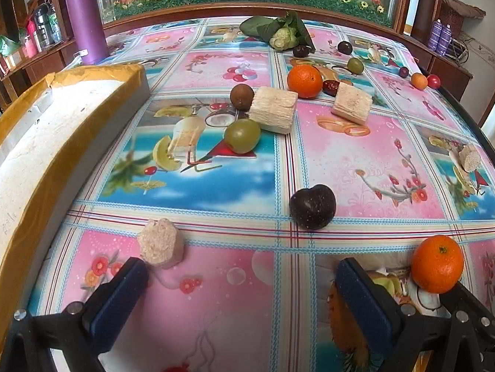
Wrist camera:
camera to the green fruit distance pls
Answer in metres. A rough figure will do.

About 0.15 m

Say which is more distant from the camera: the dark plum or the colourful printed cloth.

The colourful printed cloth

